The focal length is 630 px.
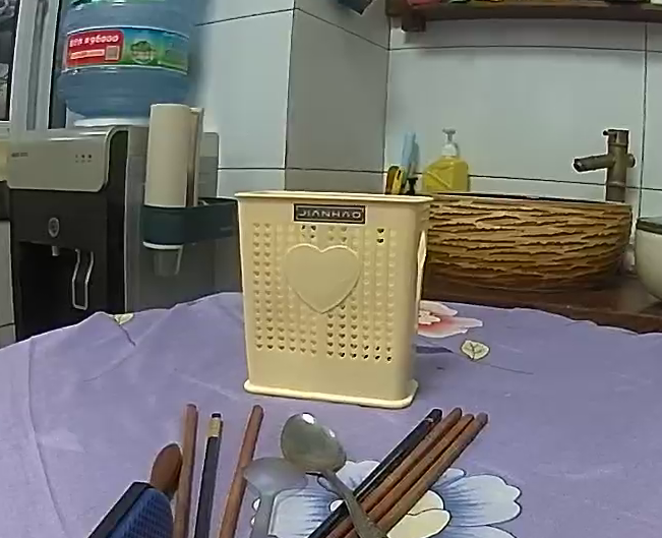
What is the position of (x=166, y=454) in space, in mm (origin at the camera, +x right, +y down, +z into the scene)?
(-100, 107, 350)

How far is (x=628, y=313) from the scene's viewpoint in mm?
794

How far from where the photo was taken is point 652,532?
257 millimetres

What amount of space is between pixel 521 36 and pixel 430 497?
1.199 meters

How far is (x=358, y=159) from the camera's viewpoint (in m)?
1.351

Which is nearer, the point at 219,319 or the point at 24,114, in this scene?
the point at 219,319

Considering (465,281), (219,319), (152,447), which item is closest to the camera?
(152,447)

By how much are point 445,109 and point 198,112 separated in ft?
2.048

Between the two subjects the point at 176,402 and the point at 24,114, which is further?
the point at 24,114

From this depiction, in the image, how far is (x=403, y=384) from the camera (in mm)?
458

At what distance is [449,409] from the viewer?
44.7 cm

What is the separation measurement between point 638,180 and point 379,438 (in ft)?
3.371

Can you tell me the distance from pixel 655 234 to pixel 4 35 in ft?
4.296

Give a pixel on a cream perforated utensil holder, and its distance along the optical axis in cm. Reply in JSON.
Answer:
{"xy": [332, 299], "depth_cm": 45.5}

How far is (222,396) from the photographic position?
47.3cm

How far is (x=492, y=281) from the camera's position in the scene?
949 mm

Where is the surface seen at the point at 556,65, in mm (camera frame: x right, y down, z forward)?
(473, -447, 1237)

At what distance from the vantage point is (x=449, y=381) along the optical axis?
0.513 metres

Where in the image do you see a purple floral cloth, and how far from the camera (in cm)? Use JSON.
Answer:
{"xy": [579, 433], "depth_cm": 38.8}
